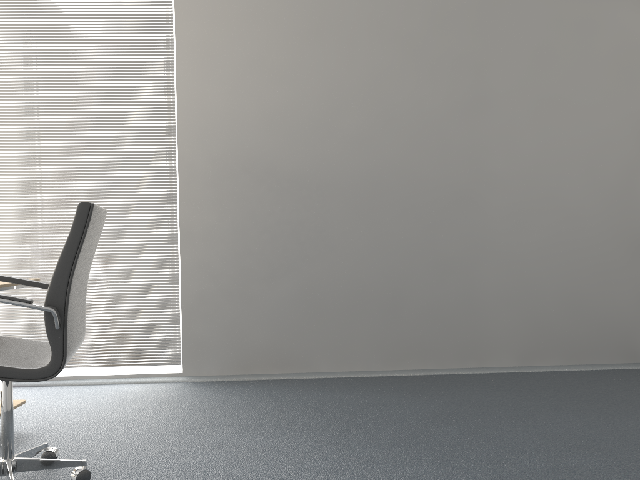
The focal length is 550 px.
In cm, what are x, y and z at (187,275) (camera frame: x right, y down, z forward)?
(-85, 22, 353)

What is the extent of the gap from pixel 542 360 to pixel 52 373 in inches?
117

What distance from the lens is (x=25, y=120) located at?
11.6 ft

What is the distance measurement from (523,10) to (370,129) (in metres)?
1.26

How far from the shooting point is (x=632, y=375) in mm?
3460

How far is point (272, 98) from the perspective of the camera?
11.6 feet

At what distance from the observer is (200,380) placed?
351 centimetres

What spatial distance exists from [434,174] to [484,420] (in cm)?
158

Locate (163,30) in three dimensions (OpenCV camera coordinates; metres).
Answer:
(-1.01, -1.35, 3.57)

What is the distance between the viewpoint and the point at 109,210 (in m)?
3.57

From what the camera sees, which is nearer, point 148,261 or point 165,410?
point 165,410

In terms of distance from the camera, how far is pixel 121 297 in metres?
3.58

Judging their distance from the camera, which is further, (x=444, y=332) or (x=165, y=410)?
(x=444, y=332)

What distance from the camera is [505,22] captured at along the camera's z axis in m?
3.59

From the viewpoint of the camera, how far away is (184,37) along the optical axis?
3514 millimetres

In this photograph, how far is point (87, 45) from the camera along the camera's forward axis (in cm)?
356

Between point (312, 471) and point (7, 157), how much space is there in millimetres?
2808

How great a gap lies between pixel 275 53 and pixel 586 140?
6.89 ft

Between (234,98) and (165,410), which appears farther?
(234,98)

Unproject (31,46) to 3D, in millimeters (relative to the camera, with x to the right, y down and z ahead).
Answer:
(-1845, -1237, 3545)

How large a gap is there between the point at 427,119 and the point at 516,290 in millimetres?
1251
